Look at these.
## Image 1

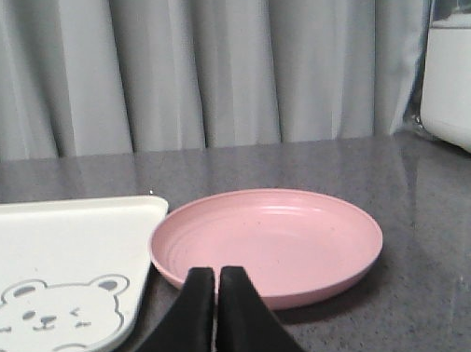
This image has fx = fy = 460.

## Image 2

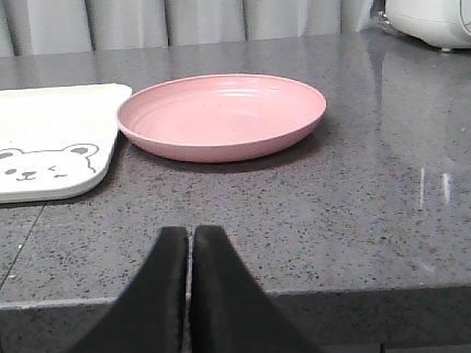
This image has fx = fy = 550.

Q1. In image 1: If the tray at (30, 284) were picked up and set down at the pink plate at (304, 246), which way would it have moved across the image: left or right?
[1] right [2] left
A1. 1

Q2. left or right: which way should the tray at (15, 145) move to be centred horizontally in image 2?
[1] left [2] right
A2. 2

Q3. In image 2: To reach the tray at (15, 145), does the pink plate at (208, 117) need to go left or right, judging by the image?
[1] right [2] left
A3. 2

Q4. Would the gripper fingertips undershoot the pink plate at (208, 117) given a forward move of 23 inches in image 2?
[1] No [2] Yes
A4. 1

